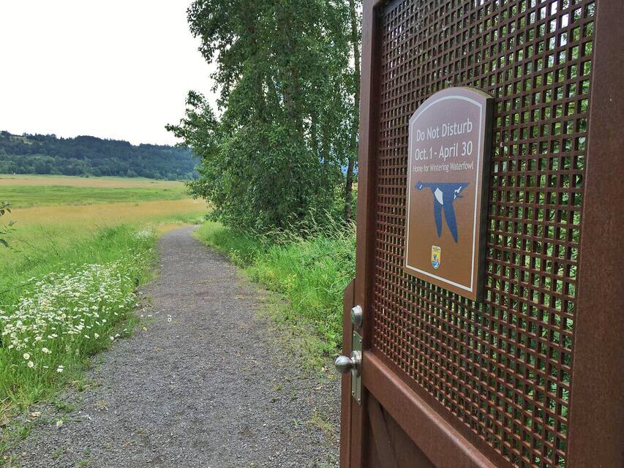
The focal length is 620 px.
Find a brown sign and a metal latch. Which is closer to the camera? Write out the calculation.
Brown sign: pixel (449, 190), depth ≈ 127.1 cm
Metal latch: pixel (354, 357), depth ≈ 182.2 cm
Compare the depths: 127.1 < 182.2
Closer: brown sign
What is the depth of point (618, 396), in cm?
92.5
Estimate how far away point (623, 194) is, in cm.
91.1
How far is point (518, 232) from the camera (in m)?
1.11
